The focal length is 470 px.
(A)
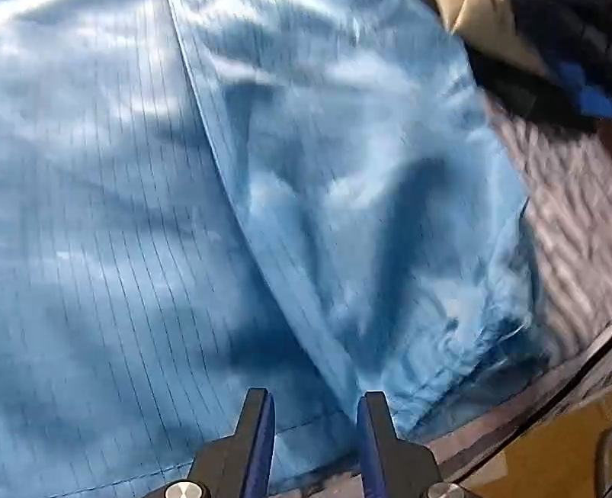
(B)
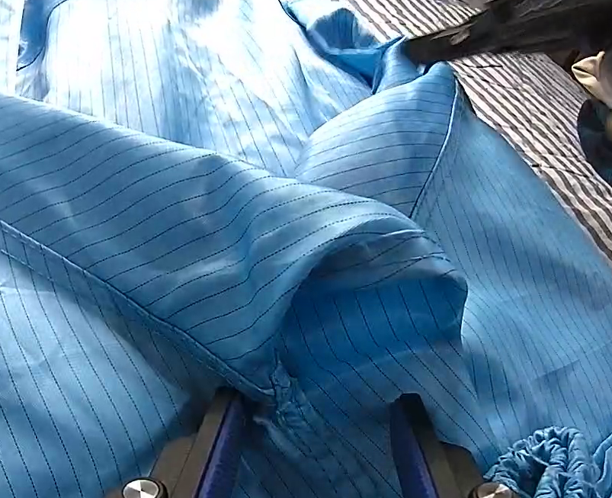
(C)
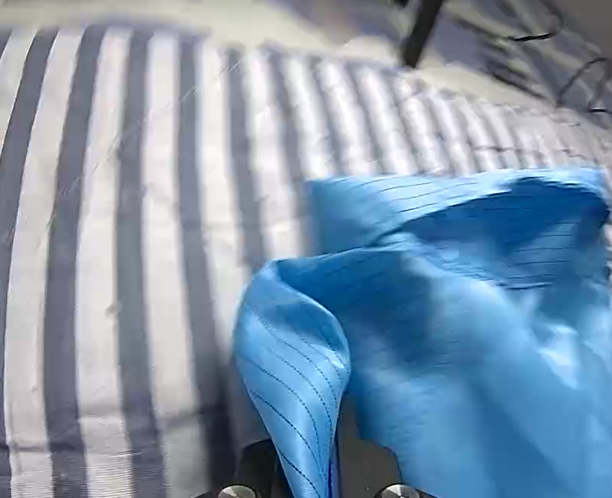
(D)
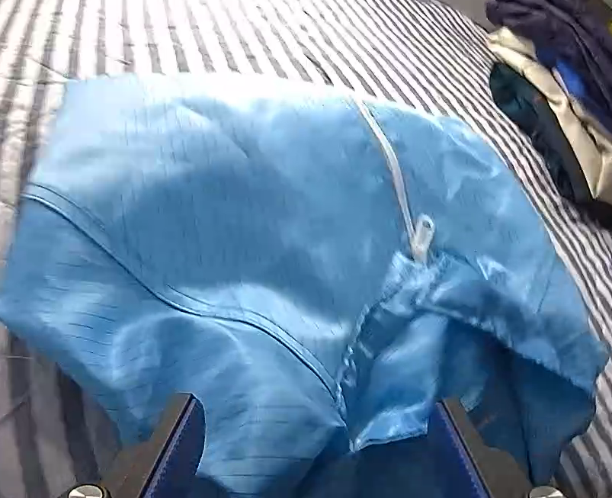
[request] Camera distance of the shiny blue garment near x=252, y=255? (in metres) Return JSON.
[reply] {"answer_m": 0.200}
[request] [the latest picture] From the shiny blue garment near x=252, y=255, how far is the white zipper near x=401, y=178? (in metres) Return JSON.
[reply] {"answer_m": 0.109}
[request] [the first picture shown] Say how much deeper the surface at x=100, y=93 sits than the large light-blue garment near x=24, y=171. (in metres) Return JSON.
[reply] {"answer_m": 0.031}
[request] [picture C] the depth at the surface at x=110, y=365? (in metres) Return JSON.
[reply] {"answer_m": 0.118}
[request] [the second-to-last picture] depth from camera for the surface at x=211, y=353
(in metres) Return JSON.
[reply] {"answer_m": 0.131}
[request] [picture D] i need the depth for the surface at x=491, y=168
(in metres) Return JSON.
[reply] {"answer_m": 0.289}
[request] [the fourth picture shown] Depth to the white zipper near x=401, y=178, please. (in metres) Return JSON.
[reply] {"answer_m": 0.263}
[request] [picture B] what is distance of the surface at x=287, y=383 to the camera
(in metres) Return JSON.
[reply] {"answer_m": 0.116}
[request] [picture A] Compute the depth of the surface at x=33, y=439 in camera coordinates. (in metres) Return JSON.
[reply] {"answer_m": 0.116}
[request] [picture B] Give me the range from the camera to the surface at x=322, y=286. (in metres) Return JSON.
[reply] {"answer_m": 0.114}
